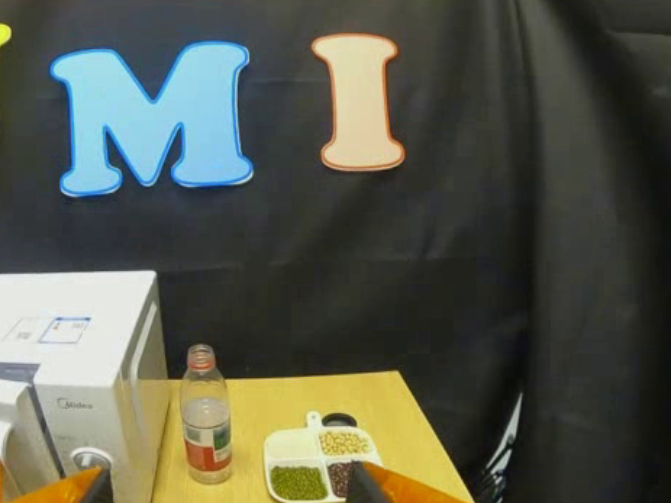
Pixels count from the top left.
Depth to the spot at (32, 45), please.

0.622 m

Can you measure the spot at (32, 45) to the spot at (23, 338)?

0.614 m

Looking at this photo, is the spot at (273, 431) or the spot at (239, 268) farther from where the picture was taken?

the spot at (239, 268)

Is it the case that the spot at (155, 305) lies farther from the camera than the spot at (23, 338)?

yep

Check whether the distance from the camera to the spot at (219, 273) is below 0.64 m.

nope

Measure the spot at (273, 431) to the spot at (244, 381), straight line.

0.150 m

